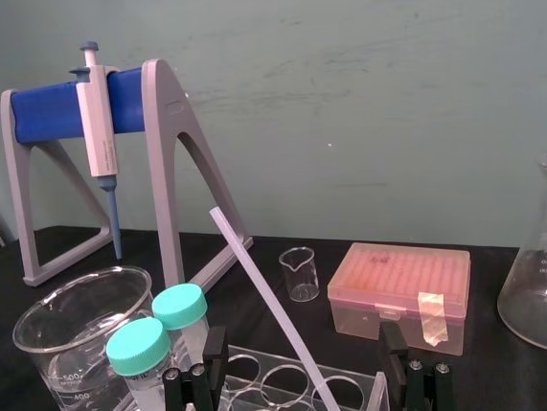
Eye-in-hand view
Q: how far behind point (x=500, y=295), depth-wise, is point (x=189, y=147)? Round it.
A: Close to 0.12m.
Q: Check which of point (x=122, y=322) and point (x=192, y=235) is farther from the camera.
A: Point (x=192, y=235) is further.
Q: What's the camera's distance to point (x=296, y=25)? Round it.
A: The depth is 0.67m.
